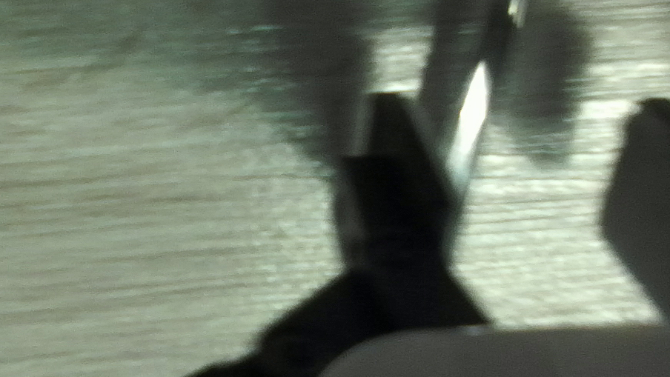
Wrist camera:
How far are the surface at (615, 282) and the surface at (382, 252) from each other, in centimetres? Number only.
9.8
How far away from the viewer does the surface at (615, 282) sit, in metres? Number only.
0.196
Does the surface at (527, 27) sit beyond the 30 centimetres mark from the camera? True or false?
false
